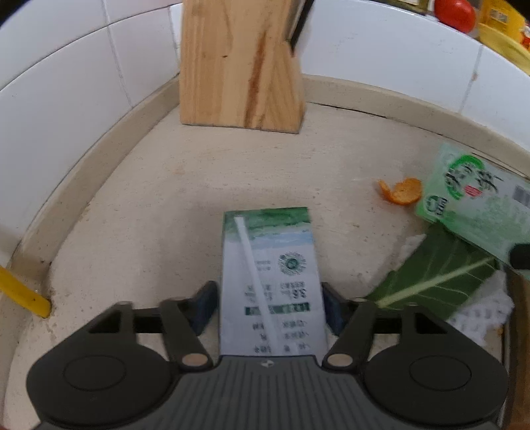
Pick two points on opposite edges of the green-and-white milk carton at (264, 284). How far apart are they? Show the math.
Actual size: about 5.0 cm
Opposite edges: (221, 284), (320, 284)
Size in the image = 320 - 221 = 99 px
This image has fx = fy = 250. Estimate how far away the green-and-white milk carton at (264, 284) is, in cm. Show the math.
Distance from the camera = focal length * actual size / size in the image = 250 * 5.0 / 99 = 12.6 cm
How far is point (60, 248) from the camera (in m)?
0.190
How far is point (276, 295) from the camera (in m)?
0.119
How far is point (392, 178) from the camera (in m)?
0.229
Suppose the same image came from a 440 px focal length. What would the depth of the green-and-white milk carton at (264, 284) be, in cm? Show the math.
Distance from the camera = focal length * actual size / size in the image = 440 * 5.0 / 99 = 22.2 cm
